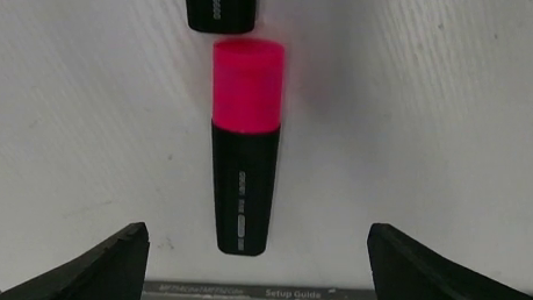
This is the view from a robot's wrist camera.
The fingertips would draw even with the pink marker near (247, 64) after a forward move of 5 centimetres.
